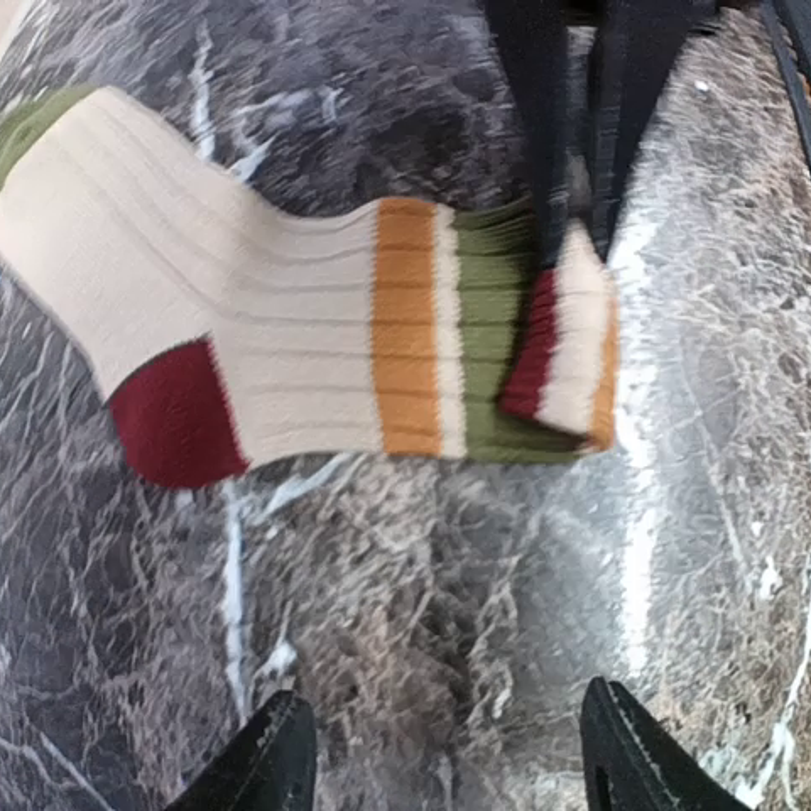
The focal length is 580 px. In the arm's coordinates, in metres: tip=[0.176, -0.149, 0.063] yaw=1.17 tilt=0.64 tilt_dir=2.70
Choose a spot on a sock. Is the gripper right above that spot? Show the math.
Sock: pixel (250, 333)
Spot straight below the gripper: (443, 654)
Gap right in the picture ~ -0.054 m
Gap up in the picture ~ 0.089 m
Picture right, in the arm's axes = (cos(yaw), sin(yaw)) = (cos(1.17), sin(1.17)) = (0.390, 0.921)
Picture up, in the arm's axes = (-sin(yaw), cos(yaw)) = (-0.921, 0.390)
Move = gap right * picture right + gap up * picture up = -0.054 * (0.390, 0.921) + 0.089 * (-0.921, 0.390) = (-0.103, -0.015) m
Target = tip + move = (0.176, -0.149) + (-0.103, -0.015) = (0.073, -0.164) m
Distance to move = sqrt((-0.103)**2 + (-0.015)**2) = 0.104 m
Lined up (within 0.02 m)? 0.104 >= 0.02, so no
